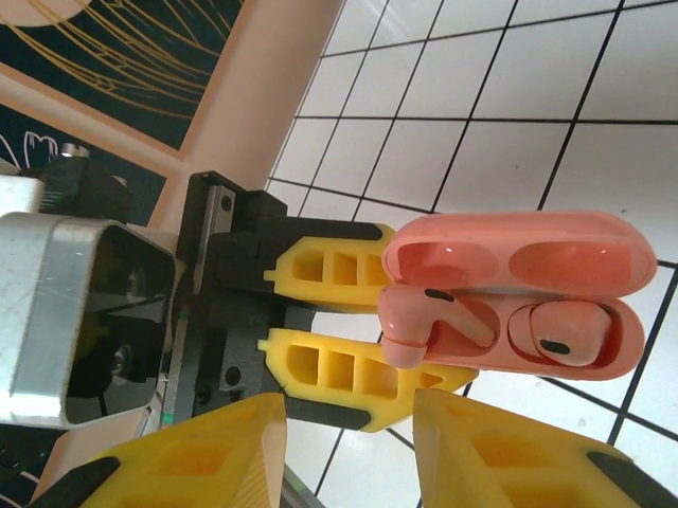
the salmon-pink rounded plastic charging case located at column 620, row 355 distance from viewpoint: 9.5 cm.
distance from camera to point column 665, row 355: 25.7 cm.
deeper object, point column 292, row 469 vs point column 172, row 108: Point column 172, row 108.
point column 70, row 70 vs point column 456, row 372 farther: Point column 70, row 70.
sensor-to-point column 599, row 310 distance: 9.5 cm.
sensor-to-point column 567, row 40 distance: 36.4 cm.
